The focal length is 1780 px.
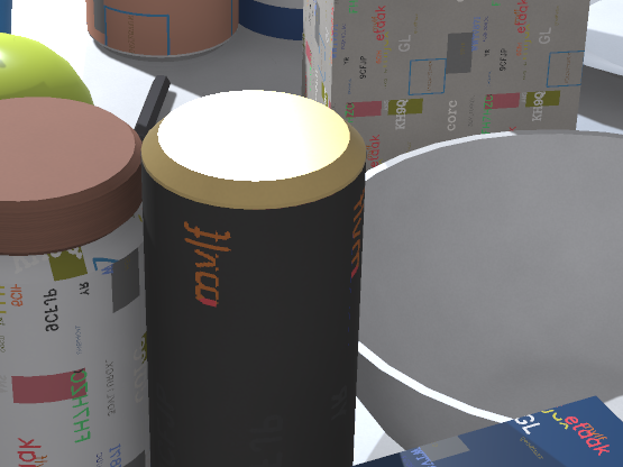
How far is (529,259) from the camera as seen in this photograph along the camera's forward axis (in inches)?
22.93

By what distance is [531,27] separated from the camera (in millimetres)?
630

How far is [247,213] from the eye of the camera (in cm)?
39.8

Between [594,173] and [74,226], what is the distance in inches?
8.68

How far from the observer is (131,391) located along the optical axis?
45.2cm

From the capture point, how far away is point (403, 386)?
18.10 inches

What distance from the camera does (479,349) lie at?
56.7cm

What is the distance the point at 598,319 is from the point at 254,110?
0.192 metres

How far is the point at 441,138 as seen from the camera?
2.126ft

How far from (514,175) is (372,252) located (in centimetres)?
5.9

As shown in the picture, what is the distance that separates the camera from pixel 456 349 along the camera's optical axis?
1.850 ft

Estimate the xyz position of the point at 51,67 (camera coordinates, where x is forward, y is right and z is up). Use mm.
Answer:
(601, -88, 56)

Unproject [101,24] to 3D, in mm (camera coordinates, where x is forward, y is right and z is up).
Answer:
(751, -89, 89)

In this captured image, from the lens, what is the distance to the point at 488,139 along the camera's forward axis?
0.574 meters

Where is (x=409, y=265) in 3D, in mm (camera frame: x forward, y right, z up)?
(565, 31, -10)
